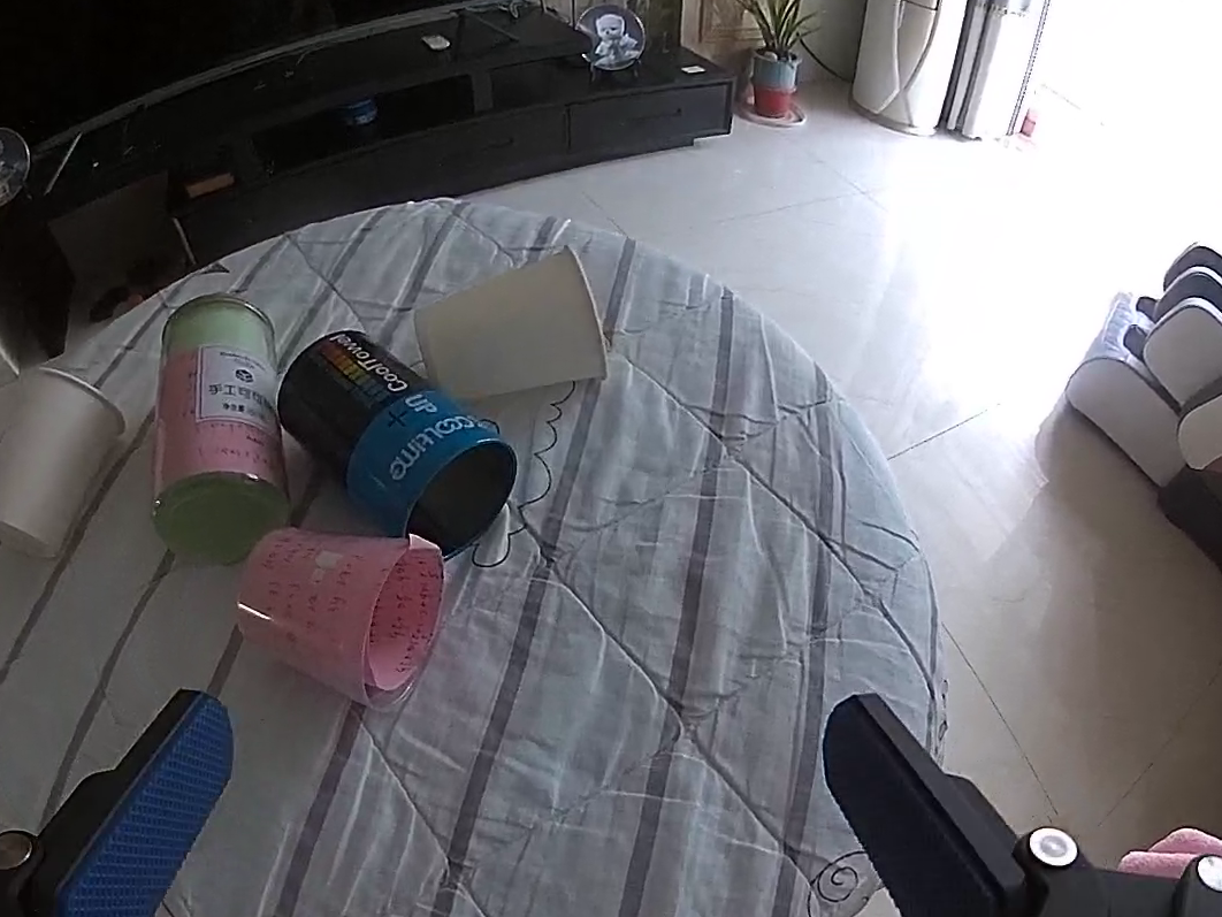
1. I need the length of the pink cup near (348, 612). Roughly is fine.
~84 mm
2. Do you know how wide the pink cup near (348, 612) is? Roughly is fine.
~59 mm
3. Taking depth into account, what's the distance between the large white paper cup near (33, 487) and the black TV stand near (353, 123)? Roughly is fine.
~1600 mm
